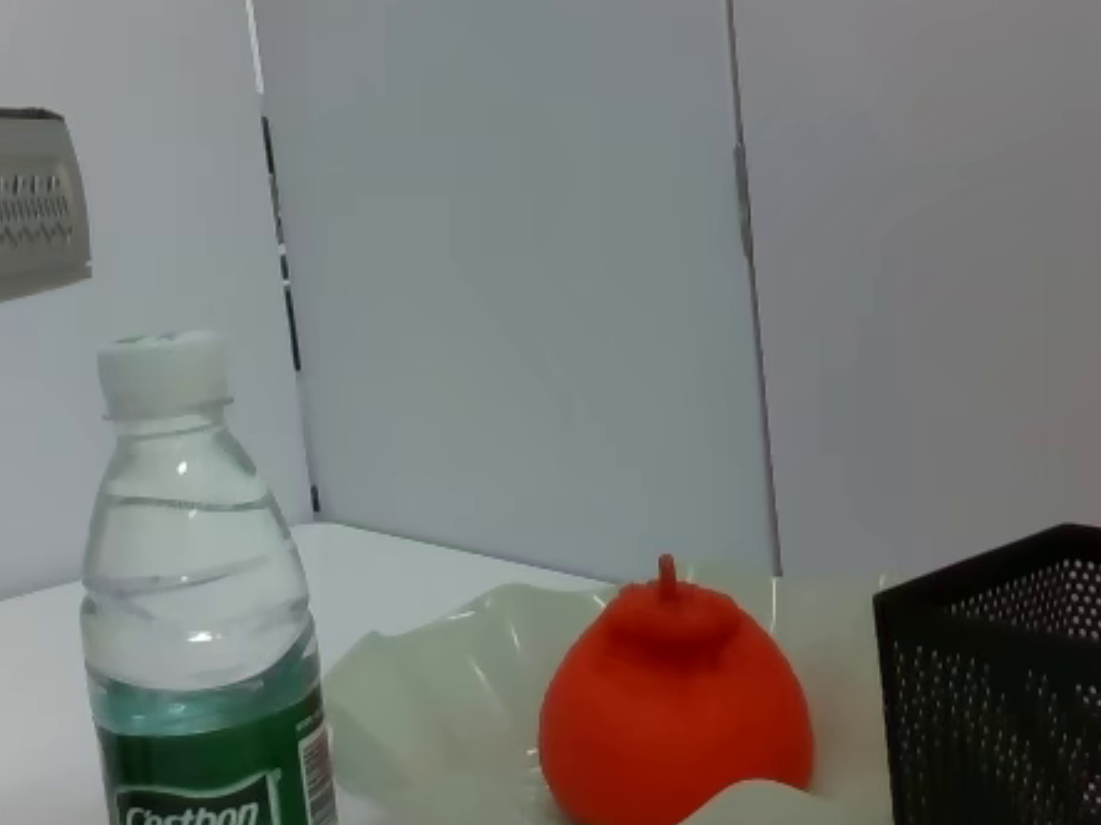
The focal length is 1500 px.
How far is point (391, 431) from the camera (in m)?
0.91
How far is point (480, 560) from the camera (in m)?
0.84
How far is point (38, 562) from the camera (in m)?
0.90
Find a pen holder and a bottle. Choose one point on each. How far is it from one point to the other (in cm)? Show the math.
Pen holder: pixel (1069, 751), depth ≈ 29.4 cm
Bottle: pixel (214, 734), depth ≈ 37.9 cm
Gap across the image ≈ 18.0 cm
Depth gap = 37.9 - 29.4 = 8.5 cm
Straight-line distance = sqrt(gap across the image^2 + depth gap^2) = sqrt(18.0^2 + 8.5^2) = 19.9 cm
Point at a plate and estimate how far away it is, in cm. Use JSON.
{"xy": [436, 711], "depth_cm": 51.0}
